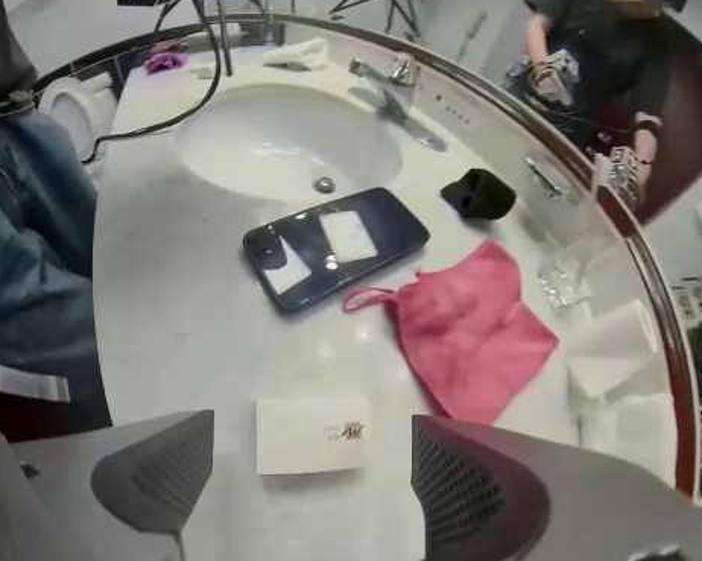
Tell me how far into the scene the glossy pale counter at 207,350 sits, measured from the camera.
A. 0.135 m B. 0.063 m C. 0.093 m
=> A
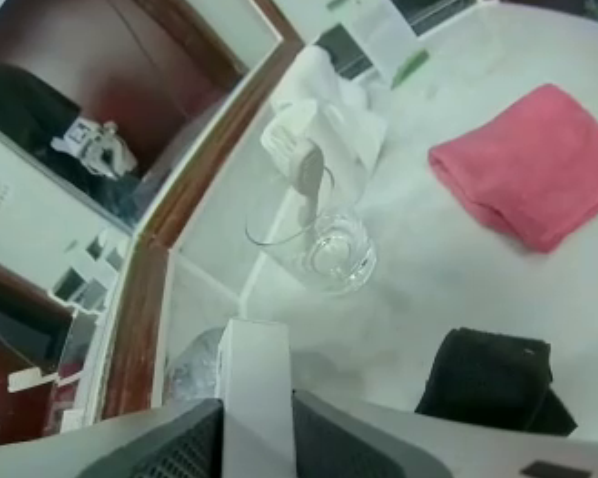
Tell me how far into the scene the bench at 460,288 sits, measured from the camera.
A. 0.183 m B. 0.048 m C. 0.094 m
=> A
